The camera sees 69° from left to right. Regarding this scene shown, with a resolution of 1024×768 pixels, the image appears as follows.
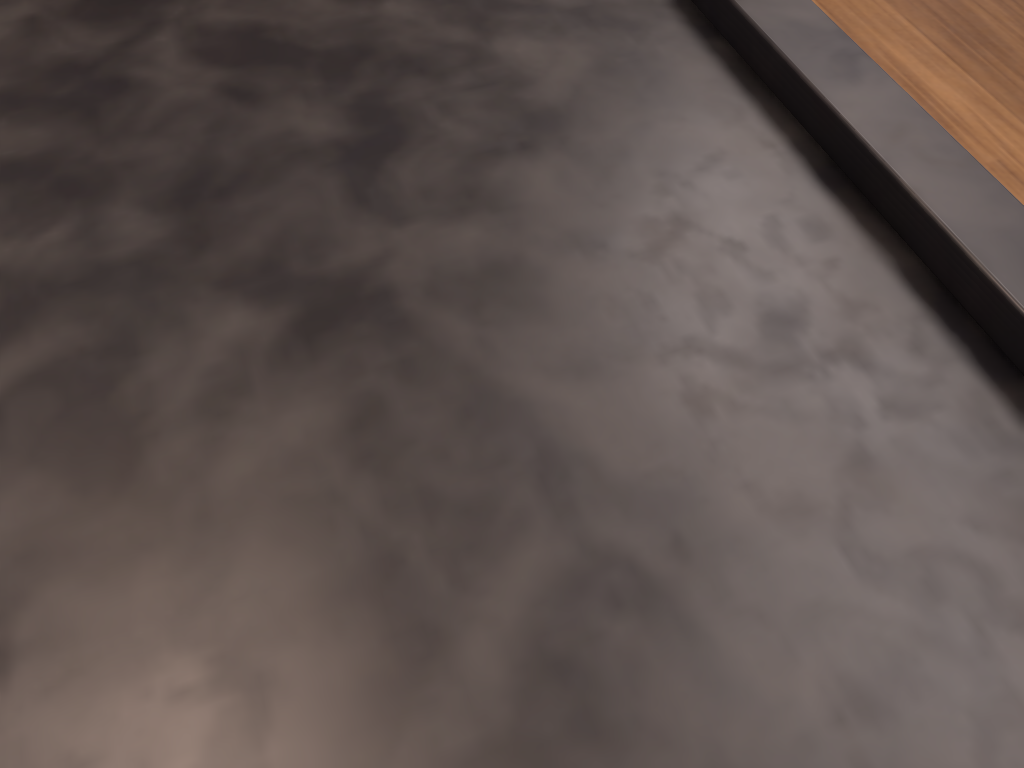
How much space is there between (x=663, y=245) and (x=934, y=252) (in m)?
0.108

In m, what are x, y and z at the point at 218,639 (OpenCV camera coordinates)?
(-0.087, 0.076, 0.219)

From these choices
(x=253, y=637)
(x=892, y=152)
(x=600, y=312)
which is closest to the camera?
(x=253, y=637)

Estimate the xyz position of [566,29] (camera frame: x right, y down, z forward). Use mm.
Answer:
(29, -186, 388)

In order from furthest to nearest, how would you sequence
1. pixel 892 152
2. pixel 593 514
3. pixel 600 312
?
pixel 892 152, pixel 600 312, pixel 593 514

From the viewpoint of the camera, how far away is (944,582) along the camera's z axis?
23.4 cm

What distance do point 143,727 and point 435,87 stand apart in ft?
0.961

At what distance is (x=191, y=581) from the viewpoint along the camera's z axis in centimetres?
22.8

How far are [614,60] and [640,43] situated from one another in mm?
21

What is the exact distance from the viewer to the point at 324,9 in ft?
1.289

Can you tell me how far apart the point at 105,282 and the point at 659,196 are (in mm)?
231

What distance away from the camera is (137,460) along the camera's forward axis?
0.250 metres

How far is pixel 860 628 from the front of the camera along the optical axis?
225 mm

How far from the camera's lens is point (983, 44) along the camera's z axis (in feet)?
6.229

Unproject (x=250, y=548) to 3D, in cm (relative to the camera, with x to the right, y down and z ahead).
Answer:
(-8.3, 5.2, 23.4)

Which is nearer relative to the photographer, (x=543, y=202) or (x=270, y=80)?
(x=543, y=202)

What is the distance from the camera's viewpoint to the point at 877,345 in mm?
283

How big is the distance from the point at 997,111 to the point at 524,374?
198.3 cm

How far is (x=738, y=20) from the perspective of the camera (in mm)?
371

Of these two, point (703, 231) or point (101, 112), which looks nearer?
point (703, 231)

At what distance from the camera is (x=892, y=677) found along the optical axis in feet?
0.715

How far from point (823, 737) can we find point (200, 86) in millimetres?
371
